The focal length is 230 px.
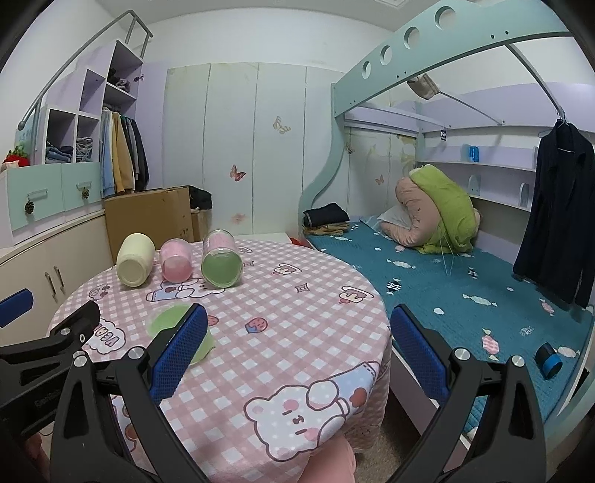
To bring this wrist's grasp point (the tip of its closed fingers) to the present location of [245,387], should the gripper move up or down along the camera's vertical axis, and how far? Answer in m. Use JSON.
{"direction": "down", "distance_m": 0.095}

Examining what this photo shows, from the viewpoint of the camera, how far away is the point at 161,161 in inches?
59.51

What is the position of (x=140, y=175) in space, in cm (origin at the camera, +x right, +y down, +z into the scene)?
(-113.4, -48.0, 131.9)

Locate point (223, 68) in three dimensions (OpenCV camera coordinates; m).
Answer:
(-0.599, -1.407, 1.396)

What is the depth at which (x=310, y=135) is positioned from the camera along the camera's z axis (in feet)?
5.619

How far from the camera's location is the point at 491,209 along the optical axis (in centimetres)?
119.7

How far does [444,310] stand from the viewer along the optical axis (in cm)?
71.5

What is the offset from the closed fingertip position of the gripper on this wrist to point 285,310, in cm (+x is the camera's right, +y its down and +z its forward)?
(-1.7, 5.6, 17.0)

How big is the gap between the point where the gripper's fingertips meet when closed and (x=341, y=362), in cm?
12.1

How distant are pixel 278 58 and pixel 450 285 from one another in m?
2.022

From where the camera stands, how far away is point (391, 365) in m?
0.580

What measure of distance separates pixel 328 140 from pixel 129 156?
1513 millimetres

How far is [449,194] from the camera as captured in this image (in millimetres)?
1253

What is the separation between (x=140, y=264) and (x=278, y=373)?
29.4 cm

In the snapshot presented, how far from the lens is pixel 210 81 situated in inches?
55.59

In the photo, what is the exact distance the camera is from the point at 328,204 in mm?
1900

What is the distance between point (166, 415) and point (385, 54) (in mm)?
1514

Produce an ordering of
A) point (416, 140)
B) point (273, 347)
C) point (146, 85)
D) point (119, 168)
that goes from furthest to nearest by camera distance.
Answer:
1. point (416, 140)
2. point (146, 85)
3. point (119, 168)
4. point (273, 347)

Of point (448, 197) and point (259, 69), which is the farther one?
point (259, 69)

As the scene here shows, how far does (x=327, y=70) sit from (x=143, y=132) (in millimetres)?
1591

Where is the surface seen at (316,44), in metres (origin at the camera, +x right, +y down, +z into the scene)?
(0.164, -1.745, 1.464)

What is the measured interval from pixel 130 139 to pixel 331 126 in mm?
1568

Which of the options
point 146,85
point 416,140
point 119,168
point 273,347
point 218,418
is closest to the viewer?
point 218,418

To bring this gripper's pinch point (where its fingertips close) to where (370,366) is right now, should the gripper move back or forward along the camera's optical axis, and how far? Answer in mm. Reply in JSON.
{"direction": "forward", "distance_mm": 65}

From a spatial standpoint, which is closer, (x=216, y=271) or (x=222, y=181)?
(x=216, y=271)

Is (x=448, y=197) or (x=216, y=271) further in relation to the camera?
(x=448, y=197)

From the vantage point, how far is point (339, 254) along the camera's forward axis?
4.259ft
